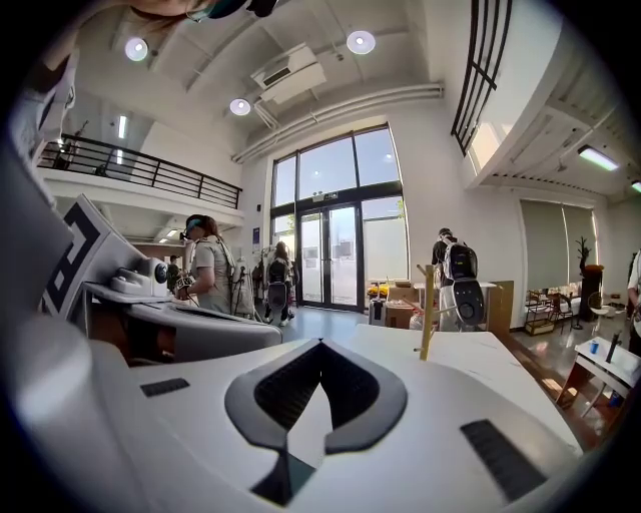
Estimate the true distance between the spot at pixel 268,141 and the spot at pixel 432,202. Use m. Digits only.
4.51
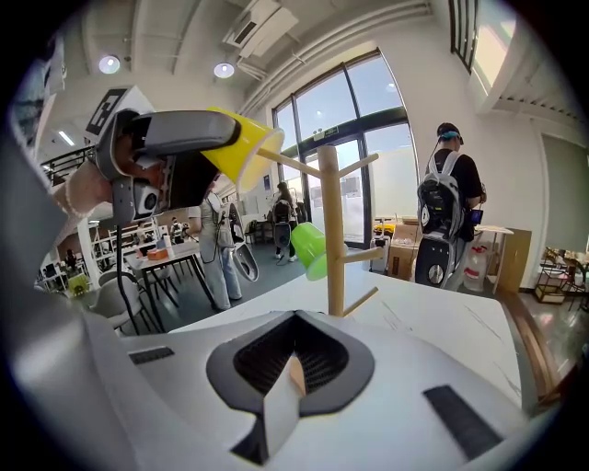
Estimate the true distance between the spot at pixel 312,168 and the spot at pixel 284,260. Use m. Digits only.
2.82
